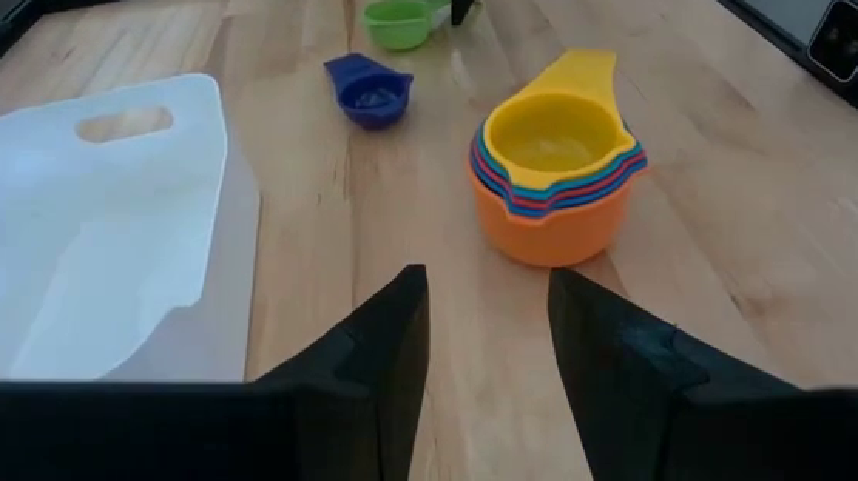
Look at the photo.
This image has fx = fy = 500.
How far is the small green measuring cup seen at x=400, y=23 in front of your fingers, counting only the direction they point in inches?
13.7 in
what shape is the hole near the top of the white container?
a rounded, elongated slot
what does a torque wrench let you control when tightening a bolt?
how much torque is applied
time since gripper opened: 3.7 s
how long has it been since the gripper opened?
it's been 3.7 seconds since the gripper opened.
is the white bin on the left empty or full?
empty
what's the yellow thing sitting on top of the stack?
a measuring cup
